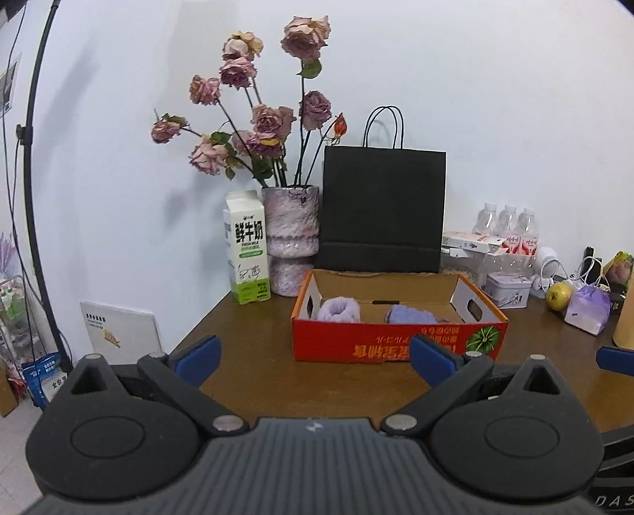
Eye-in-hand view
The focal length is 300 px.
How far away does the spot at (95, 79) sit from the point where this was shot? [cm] 66.0
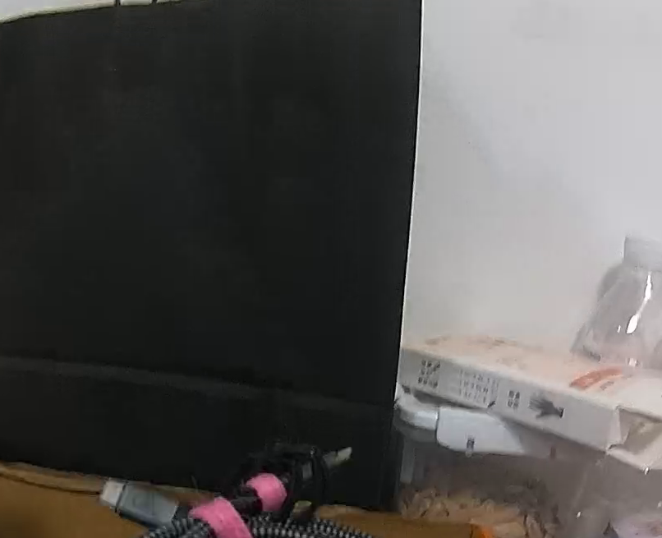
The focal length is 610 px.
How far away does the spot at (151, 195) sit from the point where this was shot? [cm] 29.1
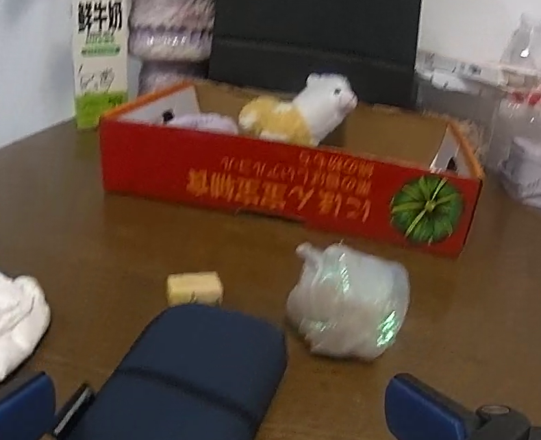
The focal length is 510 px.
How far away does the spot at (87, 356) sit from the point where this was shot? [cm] 25.4
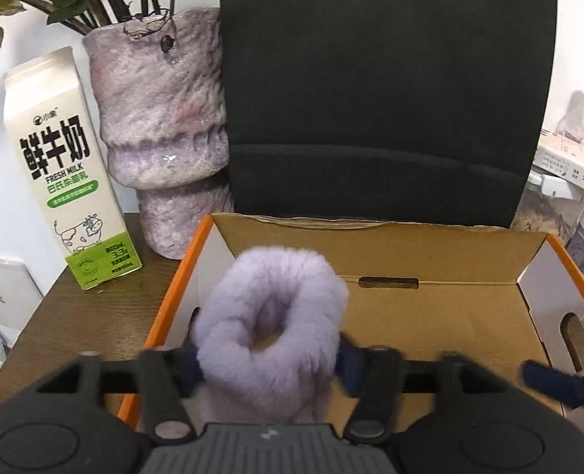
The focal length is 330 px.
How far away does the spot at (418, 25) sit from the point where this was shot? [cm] 18.3
